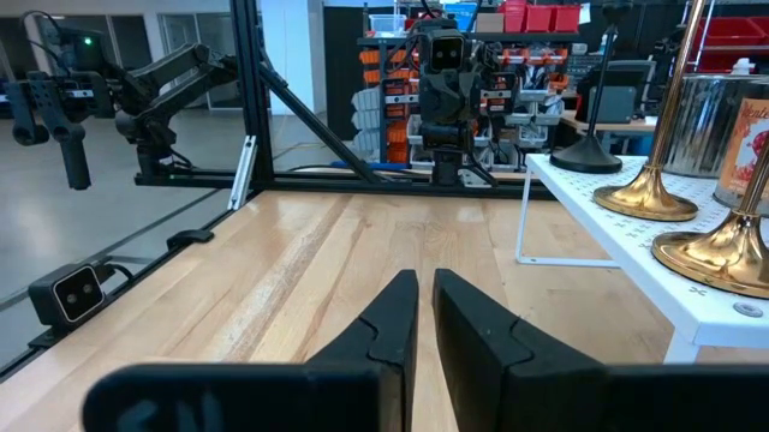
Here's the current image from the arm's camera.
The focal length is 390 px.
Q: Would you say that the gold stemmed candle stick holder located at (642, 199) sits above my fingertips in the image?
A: yes
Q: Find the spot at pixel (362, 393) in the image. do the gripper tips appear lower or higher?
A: higher
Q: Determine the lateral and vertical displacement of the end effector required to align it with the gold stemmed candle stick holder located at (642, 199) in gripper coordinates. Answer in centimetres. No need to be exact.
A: right by 17 centimeters; down by 3 centimeters
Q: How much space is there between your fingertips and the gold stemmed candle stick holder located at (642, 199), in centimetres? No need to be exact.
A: 24 centimeters
